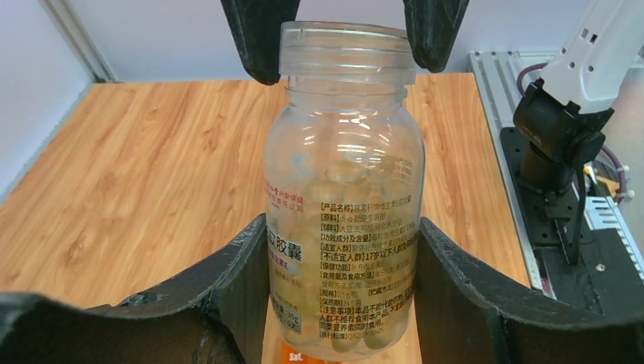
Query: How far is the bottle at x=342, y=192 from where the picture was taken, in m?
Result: 0.103
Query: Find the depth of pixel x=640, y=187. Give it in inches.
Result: 18.9
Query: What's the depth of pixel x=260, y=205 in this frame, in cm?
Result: 53.6
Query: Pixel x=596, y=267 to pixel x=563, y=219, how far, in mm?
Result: 63
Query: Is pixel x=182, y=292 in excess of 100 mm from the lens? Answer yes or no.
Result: no
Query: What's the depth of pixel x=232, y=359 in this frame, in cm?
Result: 8.6
